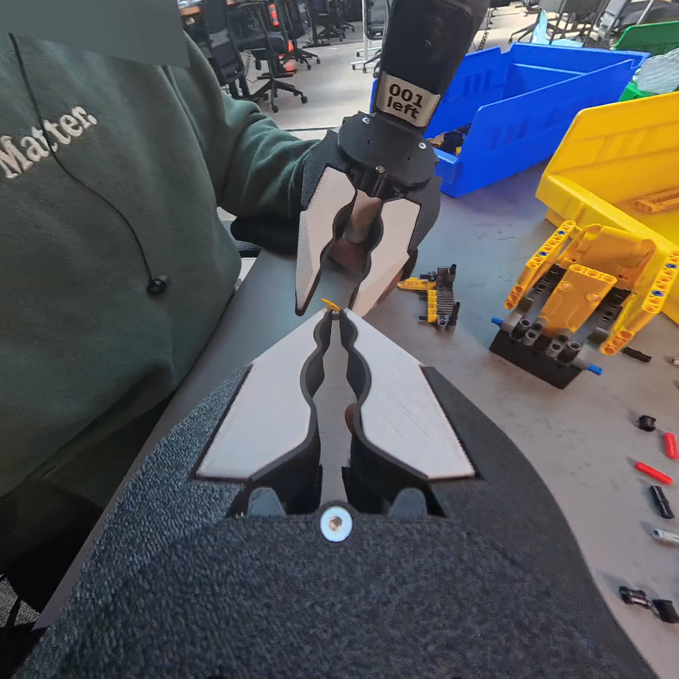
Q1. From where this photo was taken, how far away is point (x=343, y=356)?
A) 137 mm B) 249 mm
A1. B

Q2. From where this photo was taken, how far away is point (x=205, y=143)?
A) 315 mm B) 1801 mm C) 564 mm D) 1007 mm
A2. A

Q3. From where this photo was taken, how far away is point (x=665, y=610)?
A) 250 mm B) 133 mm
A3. B

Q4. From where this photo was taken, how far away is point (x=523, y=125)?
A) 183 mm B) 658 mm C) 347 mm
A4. C

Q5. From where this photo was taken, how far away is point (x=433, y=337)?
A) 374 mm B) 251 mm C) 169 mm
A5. B

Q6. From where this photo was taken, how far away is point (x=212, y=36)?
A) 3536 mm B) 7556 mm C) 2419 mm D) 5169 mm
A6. C

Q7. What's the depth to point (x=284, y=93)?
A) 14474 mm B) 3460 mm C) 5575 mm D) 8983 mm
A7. B

